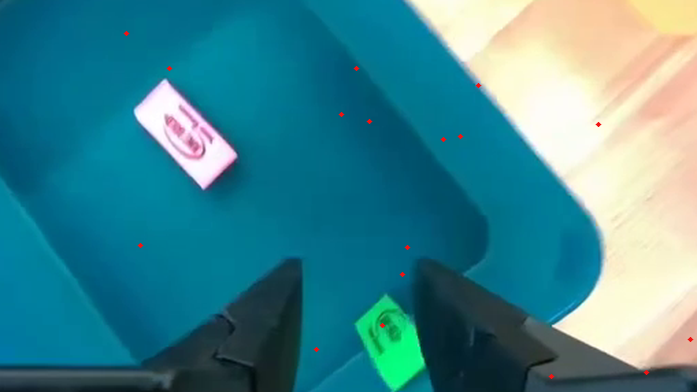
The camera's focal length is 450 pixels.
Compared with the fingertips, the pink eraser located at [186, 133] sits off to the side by 7.1 centimetres to the left.
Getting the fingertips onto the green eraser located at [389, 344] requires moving 1.4 centimetres to the right, 4.9 centimetres down and 3.9 centimetres forward.
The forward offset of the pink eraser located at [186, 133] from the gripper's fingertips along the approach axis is 9.6 centimetres.
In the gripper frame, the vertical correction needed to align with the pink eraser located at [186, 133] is 1.8 centimetres up.
